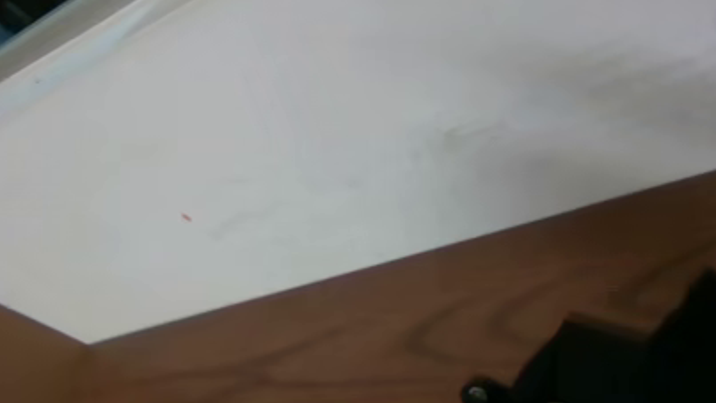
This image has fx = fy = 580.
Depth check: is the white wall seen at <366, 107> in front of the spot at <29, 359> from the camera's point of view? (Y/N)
Y
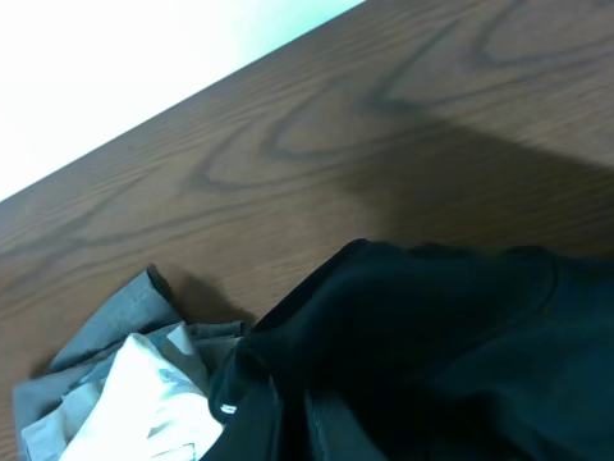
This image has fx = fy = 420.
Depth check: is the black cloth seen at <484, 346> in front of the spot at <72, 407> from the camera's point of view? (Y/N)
Y
